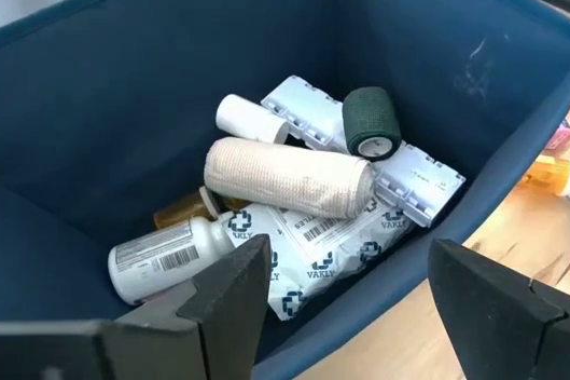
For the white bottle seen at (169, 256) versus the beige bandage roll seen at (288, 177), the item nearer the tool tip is the beige bandage roll.
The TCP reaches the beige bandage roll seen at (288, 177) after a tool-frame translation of 37 mm left, 41 mm down and 199 mm forward.
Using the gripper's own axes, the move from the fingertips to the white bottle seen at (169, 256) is 162 mm left, 130 mm down and 213 mm forward.
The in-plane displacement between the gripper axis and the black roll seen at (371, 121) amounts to 36 mm right and 6 mm up.
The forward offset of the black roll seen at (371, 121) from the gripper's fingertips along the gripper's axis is 213 mm.
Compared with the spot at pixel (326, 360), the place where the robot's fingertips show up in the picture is higher.
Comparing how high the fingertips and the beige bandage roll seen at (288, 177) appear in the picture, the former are lower.
